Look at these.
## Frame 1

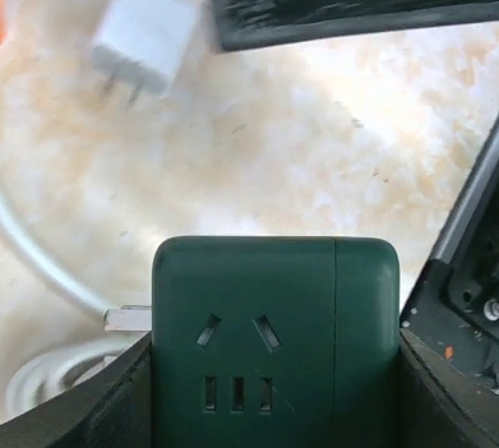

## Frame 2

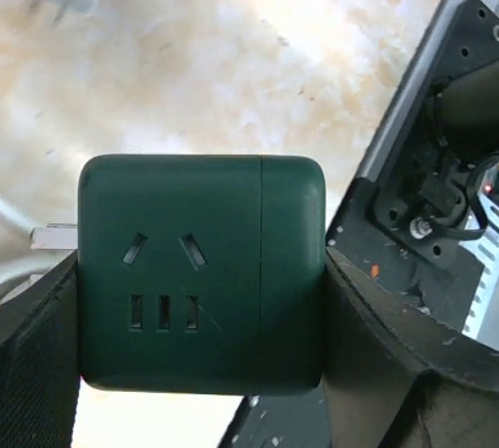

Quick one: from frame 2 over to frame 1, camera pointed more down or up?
up
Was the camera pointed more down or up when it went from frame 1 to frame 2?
down
